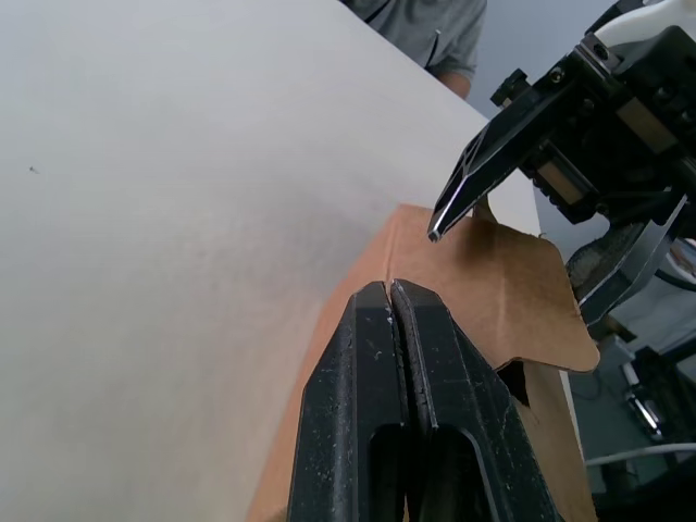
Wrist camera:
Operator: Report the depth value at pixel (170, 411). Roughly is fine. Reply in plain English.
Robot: The picture puts pixel (170, 411) at a depth of 12 centimeters.
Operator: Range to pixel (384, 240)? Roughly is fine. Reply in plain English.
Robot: From the viewpoint of this photo, pixel (384, 240) is 13 centimeters away.
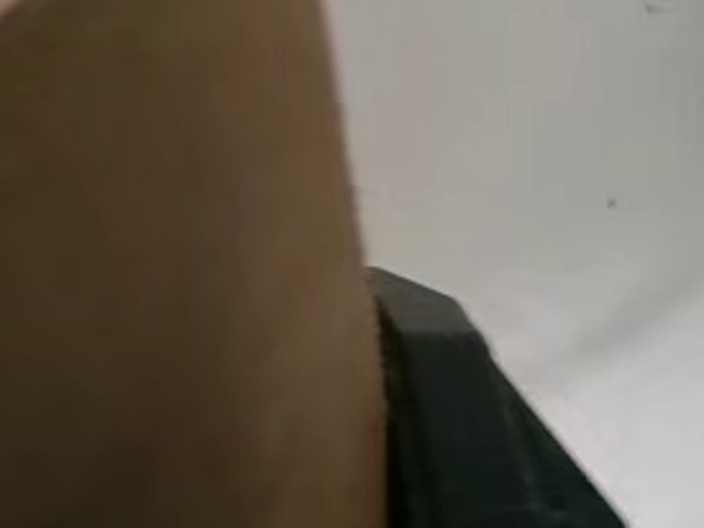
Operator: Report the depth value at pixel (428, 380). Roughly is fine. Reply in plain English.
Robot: The picture puts pixel (428, 380) at a depth of 7 centimeters.
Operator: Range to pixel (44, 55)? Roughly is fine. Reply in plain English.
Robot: From the viewpoint of this photo, pixel (44, 55) is 6 centimeters away.
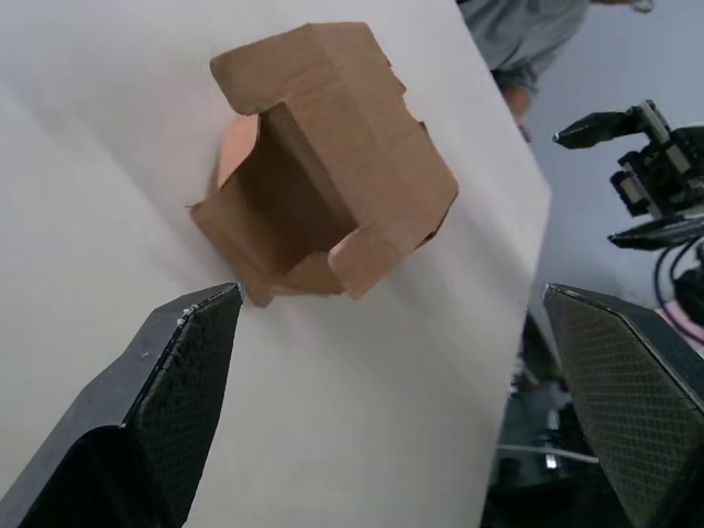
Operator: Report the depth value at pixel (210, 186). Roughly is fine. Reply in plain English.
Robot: The picture puts pixel (210, 186) at a depth of 18 centimeters.
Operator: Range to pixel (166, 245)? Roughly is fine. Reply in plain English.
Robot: From the viewpoint of this photo, pixel (166, 245) is 16 centimeters away.
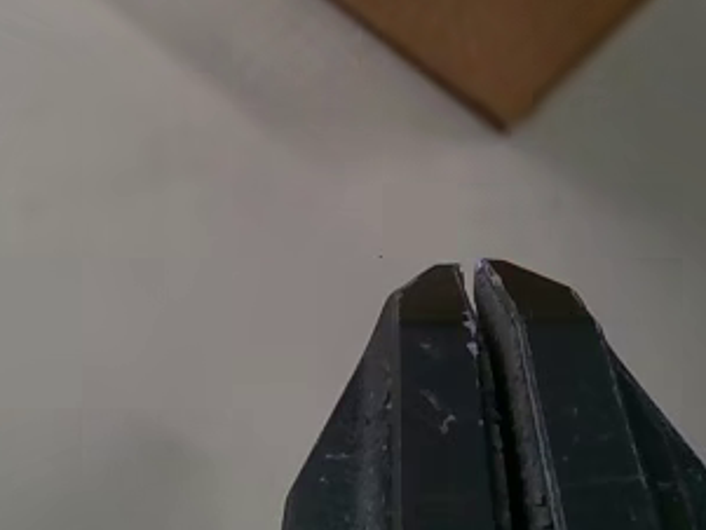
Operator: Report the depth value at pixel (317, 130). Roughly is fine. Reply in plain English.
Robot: The picture puts pixel (317, 130) at a depth of 14 centimeters.
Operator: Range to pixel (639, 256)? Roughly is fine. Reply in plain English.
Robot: From the viewpoint of this photo, pixel (639, 256) is 15 centimeters away.
